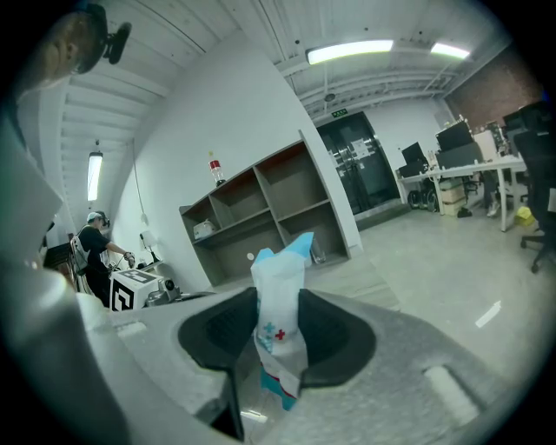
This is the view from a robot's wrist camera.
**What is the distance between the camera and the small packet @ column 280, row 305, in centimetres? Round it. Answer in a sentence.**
The range from the camera to the small packet @ column 280, row 305 is 9 centimetres.

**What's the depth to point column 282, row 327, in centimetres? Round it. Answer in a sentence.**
From where the picture was taken, point column 282, row 327 is about 9 centimetres away.

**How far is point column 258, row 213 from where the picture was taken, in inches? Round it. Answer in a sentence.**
The z-distance from the camera to point column 258, row 213 is 24 inches.

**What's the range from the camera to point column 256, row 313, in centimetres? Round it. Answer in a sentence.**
The range from the camera to point column 256, row 313 is 9 centimetres.

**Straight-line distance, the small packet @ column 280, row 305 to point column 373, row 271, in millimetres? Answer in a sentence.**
A straight line from the small packet @ column 280, row 305 to point column 373, row 271 would be 443 millimetres long.

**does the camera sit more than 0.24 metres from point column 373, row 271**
Yes

